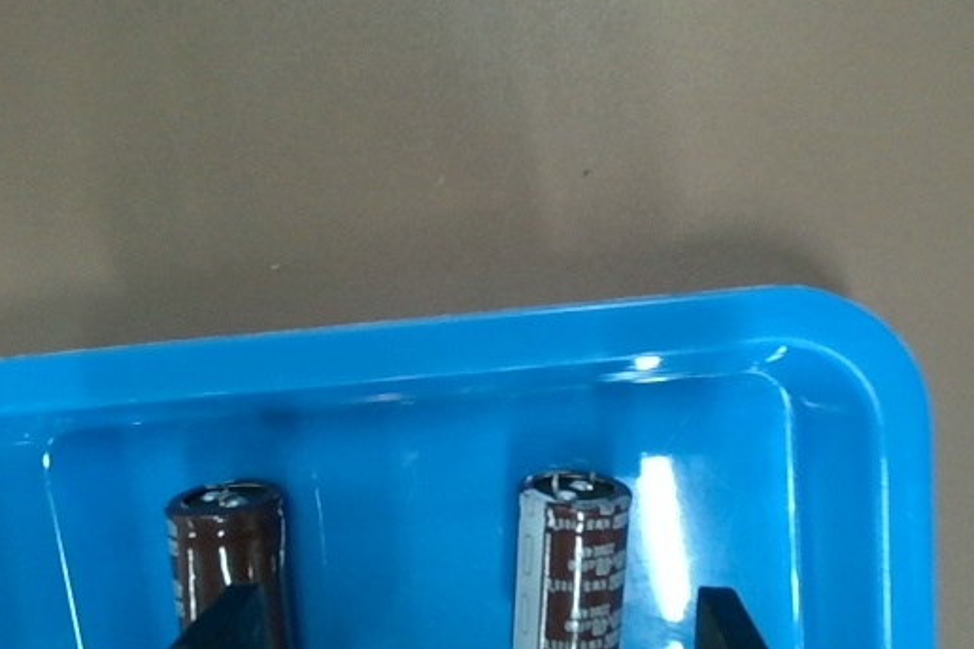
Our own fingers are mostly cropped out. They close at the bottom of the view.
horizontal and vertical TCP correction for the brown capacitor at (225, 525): 67 mm left, 15 mm up.
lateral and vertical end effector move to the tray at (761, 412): 76 mm right, 41 mm up.
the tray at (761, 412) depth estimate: 204 mm.
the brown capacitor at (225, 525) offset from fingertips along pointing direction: 23 mm.
